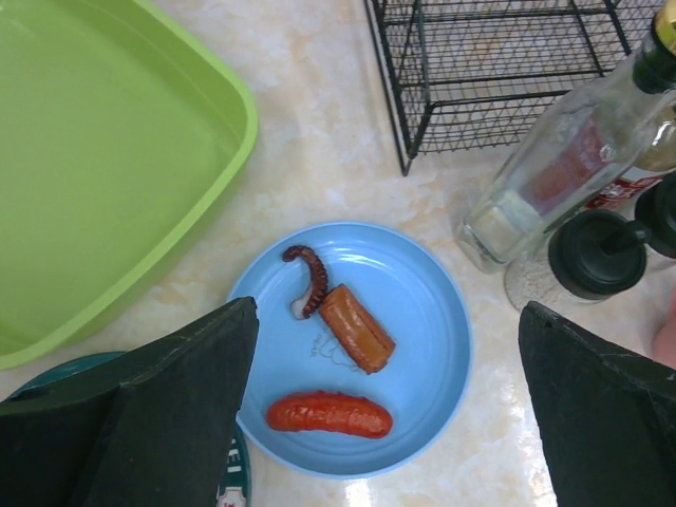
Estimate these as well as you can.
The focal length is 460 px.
Query: If the camera were centred on the black cap located at column 595, row 250 and should pan to centre the sausage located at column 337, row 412, which pan direction would be an error, right or left?
Result: Right
Query: Suppose someone rolled the sausage directly at the black cap located at column 595, row 250. Would it head toward the right or left of the photo?
Result: Right
